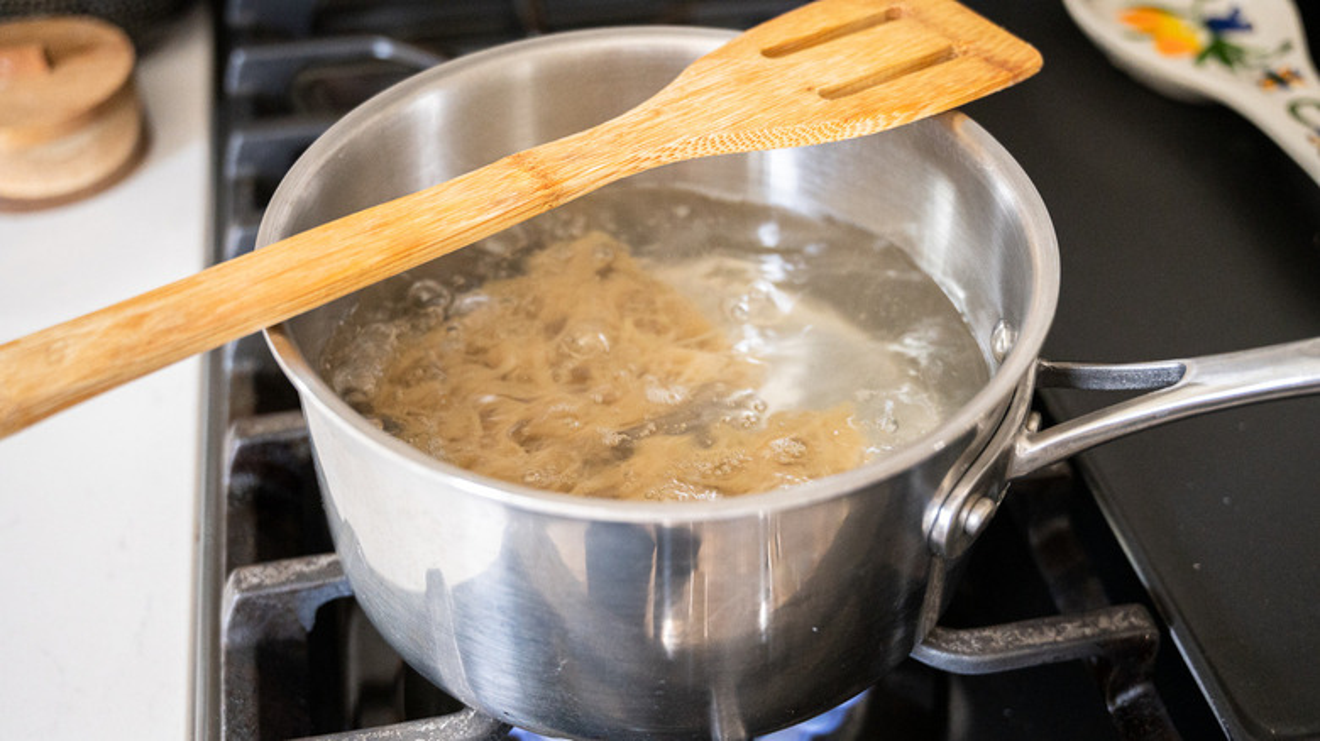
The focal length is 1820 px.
Prompt: What is the longest dimension of the pot rim at (718, 506) (m)?
Response: around 0.169 m

